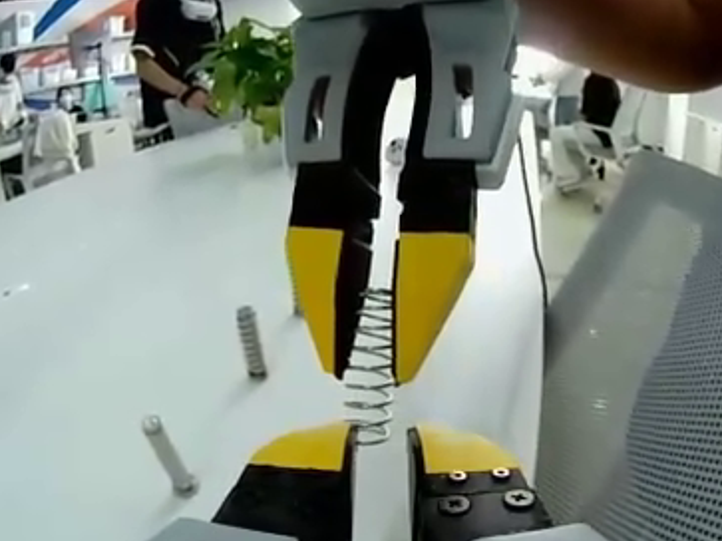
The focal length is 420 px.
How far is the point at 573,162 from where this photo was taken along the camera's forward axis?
330.5cm

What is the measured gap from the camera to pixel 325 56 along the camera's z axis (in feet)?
0.451

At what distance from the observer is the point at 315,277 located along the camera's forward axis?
0.129 meters

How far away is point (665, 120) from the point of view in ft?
9.891

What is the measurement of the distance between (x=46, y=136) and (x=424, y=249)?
2948 mm

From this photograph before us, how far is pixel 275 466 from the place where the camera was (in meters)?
0.086

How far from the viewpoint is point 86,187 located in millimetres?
843

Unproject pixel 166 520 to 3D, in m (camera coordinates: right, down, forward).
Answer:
(-0.110, 0.141, 0.187)

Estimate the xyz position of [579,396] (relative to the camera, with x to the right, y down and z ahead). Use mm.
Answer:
(146, 90, 250)

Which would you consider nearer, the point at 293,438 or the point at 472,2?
the point at 293,438

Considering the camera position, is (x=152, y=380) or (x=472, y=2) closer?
(x=472, y=2)

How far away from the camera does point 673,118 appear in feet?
10.115

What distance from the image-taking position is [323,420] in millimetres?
262

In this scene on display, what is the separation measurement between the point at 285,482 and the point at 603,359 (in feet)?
0.830

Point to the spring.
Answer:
(374, 364)

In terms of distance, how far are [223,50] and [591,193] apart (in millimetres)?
3382

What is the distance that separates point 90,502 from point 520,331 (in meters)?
0.343

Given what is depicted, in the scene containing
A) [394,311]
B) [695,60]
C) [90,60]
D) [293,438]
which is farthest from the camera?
[90,60]
